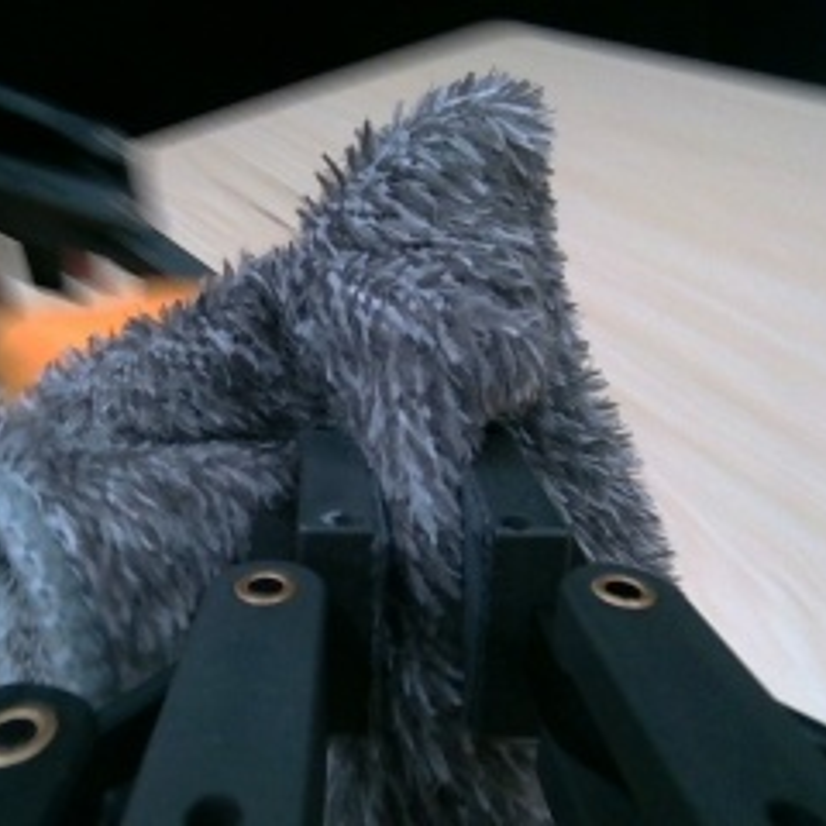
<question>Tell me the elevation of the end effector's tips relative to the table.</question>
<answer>roughly 111 millimeters</answer>
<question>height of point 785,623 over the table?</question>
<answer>roughly 0 millimeters</answer>
